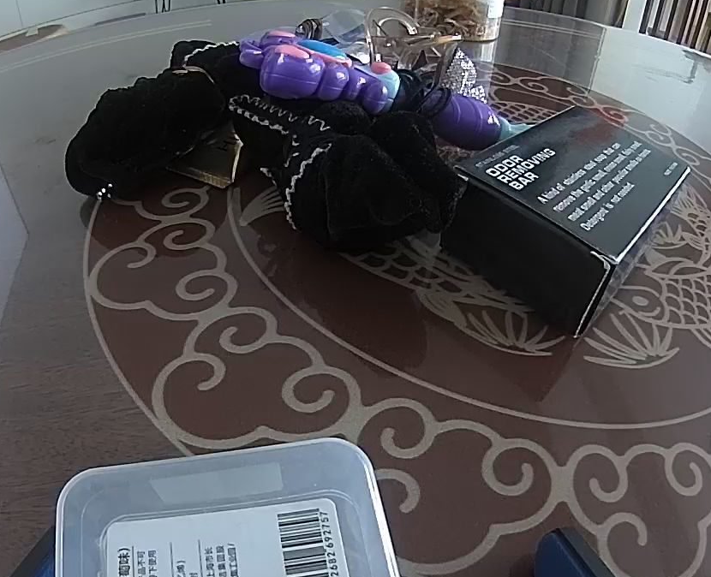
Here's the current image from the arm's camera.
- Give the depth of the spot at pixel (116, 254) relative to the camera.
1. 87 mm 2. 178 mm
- 2. 178 mm
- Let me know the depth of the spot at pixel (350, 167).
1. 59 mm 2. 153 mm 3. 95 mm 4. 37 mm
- 2. 153 mm
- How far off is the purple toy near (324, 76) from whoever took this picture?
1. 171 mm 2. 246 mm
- 1. 171 mm
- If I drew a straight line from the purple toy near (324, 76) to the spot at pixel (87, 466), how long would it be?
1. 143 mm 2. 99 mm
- 1. 143 mm
